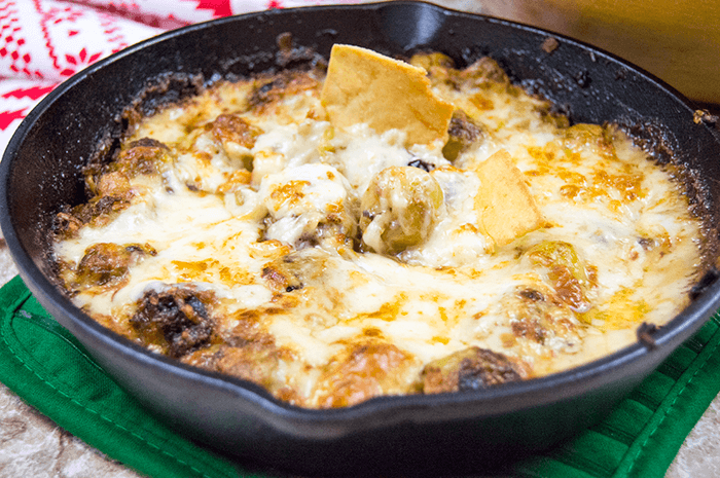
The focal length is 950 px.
**How far off is the second tortilla chip at (x=383, y=96) from whoever took this picture? Reply in plain English.**
The second tortilla chip at (x=383, y=96) is at a depth of 359 millimetres.

**I'd like to know the width of the halved brussels sprout at (x=399, y=209). Reply in plain English.**
From the image, the width of the halved brussels sprout at (x=399, y=209) is estimated at 26 millimetres.

**what is distance between the brussels sprout at (x=468, y=371) and the halved brussels sprout at (x=399, y=209)
Reply in plain English.**
As the crow flies, the brussels sprout at (x=468, y=371) to the halved brussels sprout at (x=399, y=209) is 77 millimetres.

**The halved brussels sprout at (x=399, y=209) or the brussels sprout at (x=468, y=371), which one's closer? Reply in plain English.**
Of the brussels sprout at (x=468, y=371) and the halved brussels sprout at (x=399, y=209), the shallower in depth is the brussels sprout.

